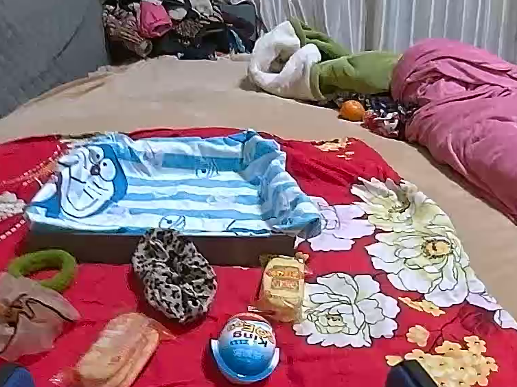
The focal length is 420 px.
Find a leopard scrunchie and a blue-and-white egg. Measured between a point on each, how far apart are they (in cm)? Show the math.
Leopard scrunchie: pixel (174, 282), depth ≈ 39.5 cm
Blue-and-white egg: pixel (245, 347), depth ≈ 29.8 cm
Gap across the image ≈ 7.1 cm
Depth gap = 39.5 − 29.8 = 9.7 cm
Total distance = √(gap across the image² + depth gap²) = √(7.1² + 9.7²) = 12.0 cm
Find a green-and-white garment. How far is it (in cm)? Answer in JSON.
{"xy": [320, 66], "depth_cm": 110.2}
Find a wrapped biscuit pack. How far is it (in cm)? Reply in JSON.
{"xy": [115, 359], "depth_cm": 29.0}
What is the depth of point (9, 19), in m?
1.095
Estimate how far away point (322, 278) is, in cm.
43.5
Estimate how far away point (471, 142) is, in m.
0.670
